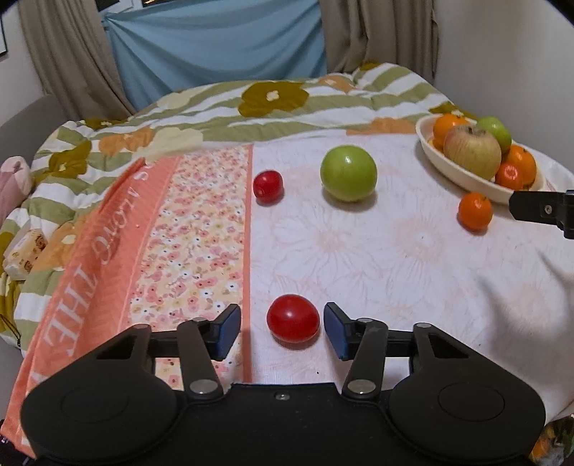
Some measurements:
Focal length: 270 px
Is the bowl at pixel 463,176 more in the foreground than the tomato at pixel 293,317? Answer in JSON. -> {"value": false}
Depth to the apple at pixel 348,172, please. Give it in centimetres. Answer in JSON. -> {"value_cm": 22.7}
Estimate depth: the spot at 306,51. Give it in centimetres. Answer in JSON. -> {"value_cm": 119.7}
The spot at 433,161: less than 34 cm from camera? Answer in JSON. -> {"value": true}
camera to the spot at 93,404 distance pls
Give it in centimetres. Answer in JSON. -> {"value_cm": 4.4}
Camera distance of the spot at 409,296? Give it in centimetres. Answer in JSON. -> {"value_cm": 18.3}
